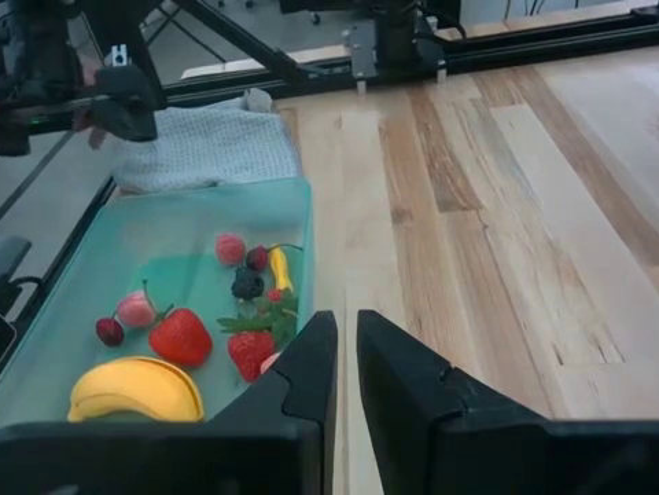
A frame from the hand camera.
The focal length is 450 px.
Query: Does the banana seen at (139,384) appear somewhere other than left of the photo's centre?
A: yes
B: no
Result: B: no
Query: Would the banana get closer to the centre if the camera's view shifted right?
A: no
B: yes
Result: A: no
